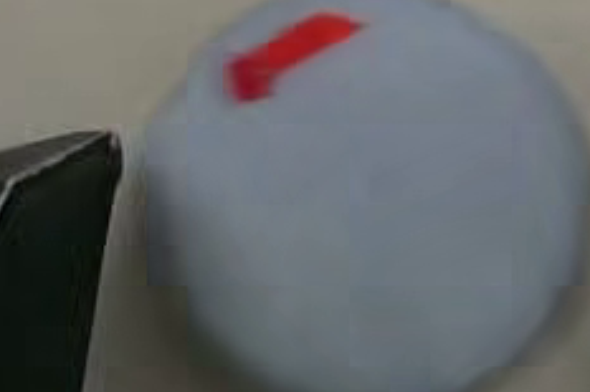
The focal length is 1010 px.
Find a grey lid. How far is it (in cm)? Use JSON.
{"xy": [370, 196], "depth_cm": 9.4}
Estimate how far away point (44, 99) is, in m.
0.115
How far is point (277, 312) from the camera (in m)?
0.098
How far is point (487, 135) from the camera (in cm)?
10.1
